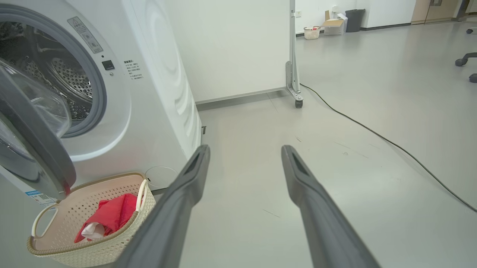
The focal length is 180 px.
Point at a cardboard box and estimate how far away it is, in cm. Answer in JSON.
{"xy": [333, 25], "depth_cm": 280.5}
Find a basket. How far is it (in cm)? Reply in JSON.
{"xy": [93, 194], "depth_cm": 57.8}
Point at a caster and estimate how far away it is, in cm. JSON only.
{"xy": [299, 102], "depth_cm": 100.9}
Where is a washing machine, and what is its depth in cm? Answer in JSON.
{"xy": [88, 49], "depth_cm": 39.9}
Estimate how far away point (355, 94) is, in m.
1.052
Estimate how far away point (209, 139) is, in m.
0.923
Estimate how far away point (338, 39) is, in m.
2.361
